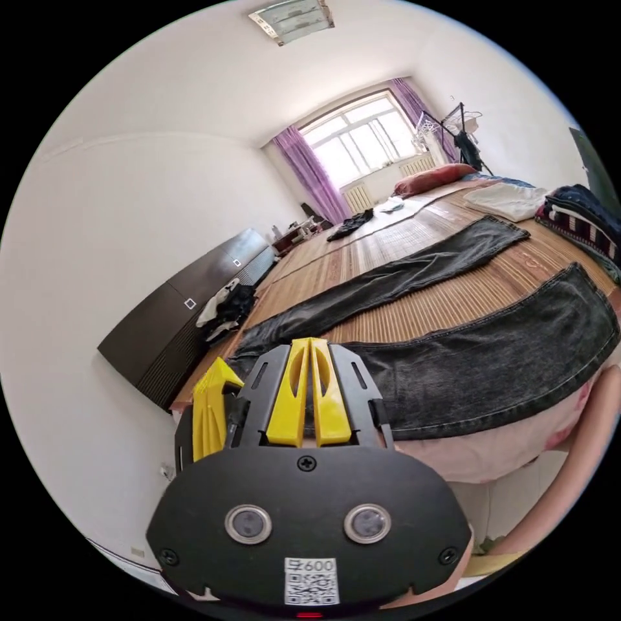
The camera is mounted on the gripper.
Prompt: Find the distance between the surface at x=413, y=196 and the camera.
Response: 41.5 inches

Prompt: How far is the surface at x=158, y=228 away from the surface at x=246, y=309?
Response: 48.3 inches

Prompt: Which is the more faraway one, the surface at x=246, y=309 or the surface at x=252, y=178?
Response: the surface at x=252, y=178

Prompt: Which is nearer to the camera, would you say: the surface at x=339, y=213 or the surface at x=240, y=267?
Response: the surface at x=240, y=267

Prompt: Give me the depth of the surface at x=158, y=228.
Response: 46.0 inches

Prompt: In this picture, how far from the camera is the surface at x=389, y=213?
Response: 44.3 inches

